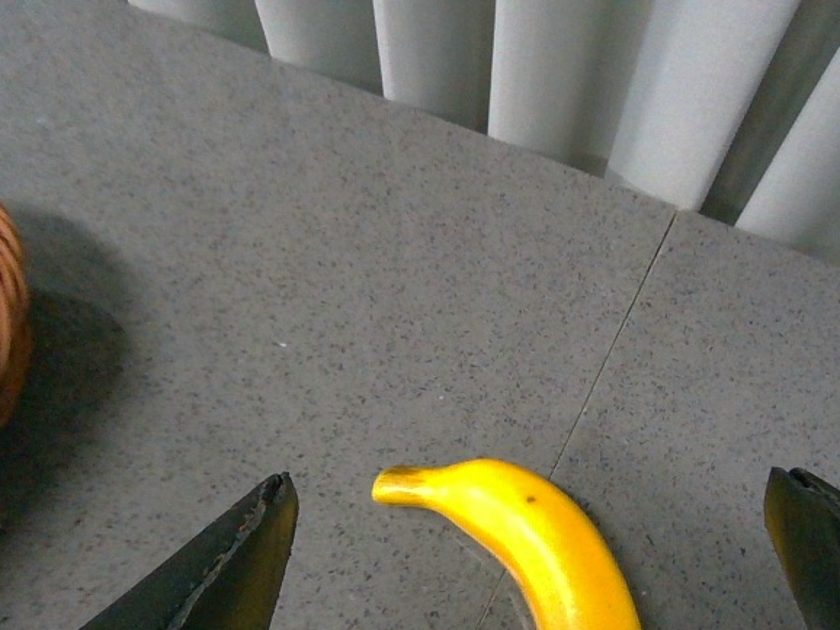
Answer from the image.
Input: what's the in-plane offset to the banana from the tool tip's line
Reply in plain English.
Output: I'd say 0.4 inches right and 3.8 inches down.
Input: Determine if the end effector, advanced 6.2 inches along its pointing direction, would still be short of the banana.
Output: nope
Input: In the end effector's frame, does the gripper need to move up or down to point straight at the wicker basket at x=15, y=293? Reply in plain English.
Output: The gripper should go down.
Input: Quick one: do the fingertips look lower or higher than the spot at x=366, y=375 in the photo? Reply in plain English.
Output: In the photo, the fingertips appear lower than the spot at x=366, y=375.
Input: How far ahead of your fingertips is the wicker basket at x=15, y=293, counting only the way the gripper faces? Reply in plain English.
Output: 5.9 inches or so.
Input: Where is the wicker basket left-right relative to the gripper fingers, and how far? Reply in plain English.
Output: I'd say 8.0 inches left.
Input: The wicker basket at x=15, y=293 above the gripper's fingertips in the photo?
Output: Yep.
